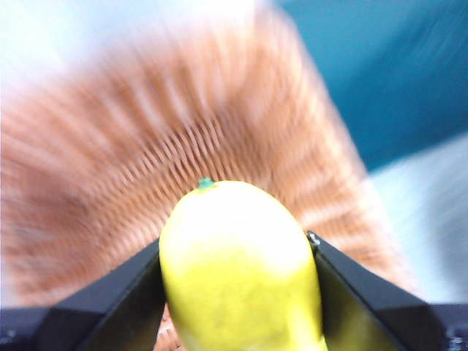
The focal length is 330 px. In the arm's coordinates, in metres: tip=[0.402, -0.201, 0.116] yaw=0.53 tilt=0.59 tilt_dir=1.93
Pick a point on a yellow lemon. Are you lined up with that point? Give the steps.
Yellow lemon: pixel (238, 265)
Going straight down, the gripper lands at: (239, 243)
Error right in the picture ≈ -0.005 m
Error up in the picture ≈ -0.006 m
Picture right, in the arm's axes = (cos(yaw), sin(yaw)) = (cos(0.53), sin(0.53)) = (0.863, 0.506)
Picture up, in the arm's axes = (-sin(yaw), cos(yaw)) = (-0.506, 0.863)
Move = error right × picture right + error up × picture up = -0.005 × (0.863, 0.506) + (-0.006) × (-0.506, 0.863) = (-0.001, -0.008) m
New position = tip + move = (0.402, -0.201) + (-0.001, -0.008) = (0.401, -0.209) m
Length of the move = √((-0.001)² + (-0.008)²) = 0.008 m
Lined up (within 0.02 m)? 0.008 < 0.02, so yes
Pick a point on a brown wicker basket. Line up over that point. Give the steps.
Brown wicker basket: pixel (106, 142)
Going straight down, the gripper lands at: (239, 243)
Error right in the picture ≈ -0.081 m
Error up in the picture ≈ 0.071 m
Picture right, in the arm's axes = (cos(yaw), sin(yaw)) = (cos(0.53), sin(0.53)) = (0.863, 0.506)
Picture up, in the arm's axes = (-sin(yaw), cos(yaw)) = (-0.506, 0.863)
Move = error right × picture right + error up × picture up = -0.081 × (0.863, 0.506) + 0.071 × (-0.506, 0.863) = (-0.106, 0.020) m
New position = tip + move = (0.402, -0.201) + (-0.106, 0.020) = (0.296, -0.181) m
Length of the move = √((-0.106)² + 0.020²) = 0.108 m
Lined up before the move (within 0.02 m)? 0.108 ≥ 0.02, so no
